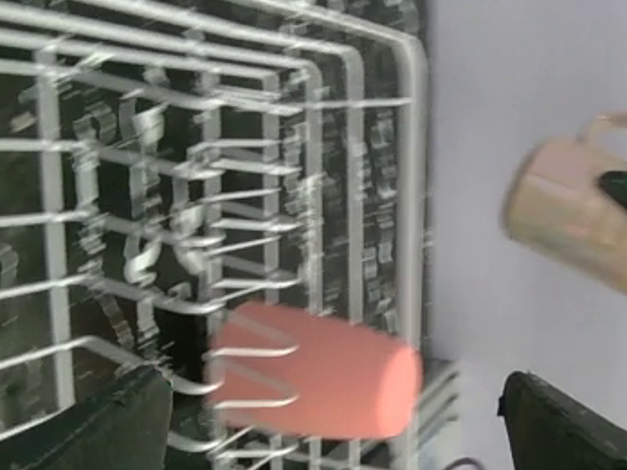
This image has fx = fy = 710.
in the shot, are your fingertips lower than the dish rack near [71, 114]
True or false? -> True.
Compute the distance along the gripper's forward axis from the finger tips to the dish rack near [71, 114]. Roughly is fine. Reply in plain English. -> In the gripper's forward direction, the gap from the tips to the dish rack near [71, 114] measures 197 mm.
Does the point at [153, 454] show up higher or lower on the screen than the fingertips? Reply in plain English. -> In the picture, the point at [153, 454] appears lower than the fingertips.
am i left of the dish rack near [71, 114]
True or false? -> False.
